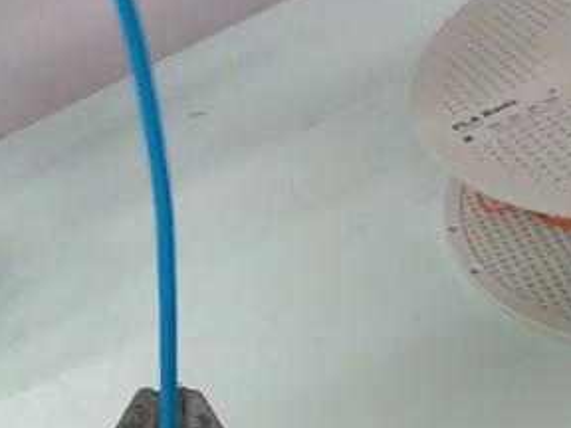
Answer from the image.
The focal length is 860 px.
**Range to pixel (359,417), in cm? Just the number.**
32.8

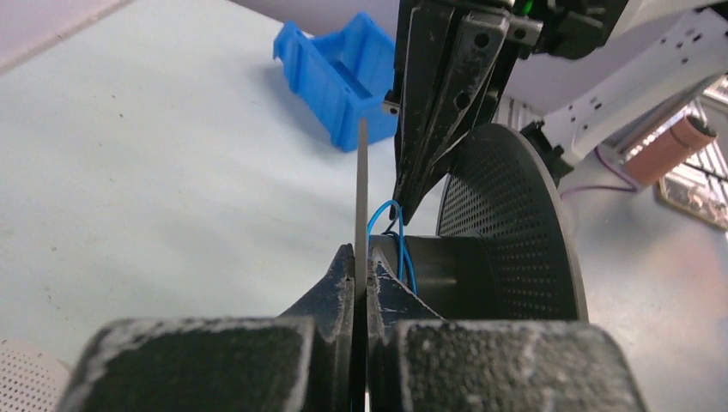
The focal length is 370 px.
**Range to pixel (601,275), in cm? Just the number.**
57.3

